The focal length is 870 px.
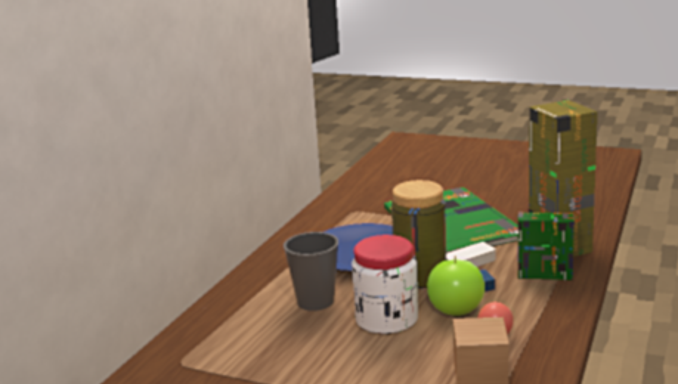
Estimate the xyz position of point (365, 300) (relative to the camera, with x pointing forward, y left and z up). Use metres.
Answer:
(1.058, -0.032, -0.131)

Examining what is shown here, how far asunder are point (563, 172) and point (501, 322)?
29.7 cm

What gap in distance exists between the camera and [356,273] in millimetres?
1056

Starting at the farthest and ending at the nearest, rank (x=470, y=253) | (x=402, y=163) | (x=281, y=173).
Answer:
(x=281, y=173) > (x=402, y=163) > (x=470, y=253)

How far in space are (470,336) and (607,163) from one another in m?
0.755

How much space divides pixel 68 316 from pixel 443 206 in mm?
539

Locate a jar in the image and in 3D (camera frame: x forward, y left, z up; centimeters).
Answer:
(421,223), at (113.3, -10.8, -4.2)

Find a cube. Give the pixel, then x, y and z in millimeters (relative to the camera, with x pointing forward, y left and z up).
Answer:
(480, 353), at (931, -152, -173)

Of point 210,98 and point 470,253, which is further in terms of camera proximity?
point 210,98

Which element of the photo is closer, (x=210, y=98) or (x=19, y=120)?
(x=19, y=120)

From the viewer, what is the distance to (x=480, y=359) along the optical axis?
934 mm

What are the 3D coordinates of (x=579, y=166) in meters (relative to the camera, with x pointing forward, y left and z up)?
(1.178, -0.331, 0.035)

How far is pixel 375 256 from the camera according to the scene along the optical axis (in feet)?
3.416

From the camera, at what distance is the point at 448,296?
1.067m

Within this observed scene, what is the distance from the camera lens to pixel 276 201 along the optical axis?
1782mm

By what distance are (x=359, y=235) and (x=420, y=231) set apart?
0.208 metres

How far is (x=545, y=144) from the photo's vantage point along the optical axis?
117.8cm

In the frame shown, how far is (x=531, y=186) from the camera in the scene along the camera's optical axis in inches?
48.74

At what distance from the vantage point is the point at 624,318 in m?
2.779

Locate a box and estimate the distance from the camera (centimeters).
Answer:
[545, 245], 115.2 centimeters
